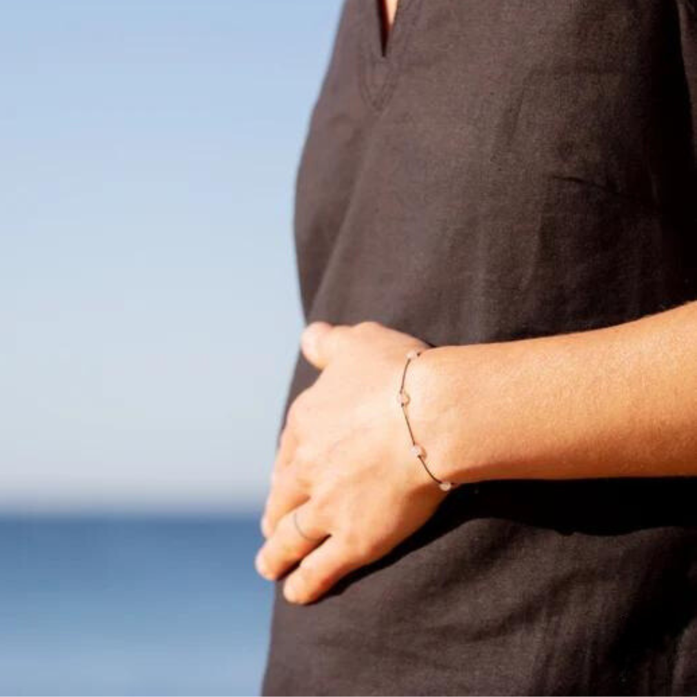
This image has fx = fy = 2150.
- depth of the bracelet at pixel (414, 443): 0.889 m
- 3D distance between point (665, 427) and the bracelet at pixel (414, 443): 0.107 m
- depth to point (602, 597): 0.885 m
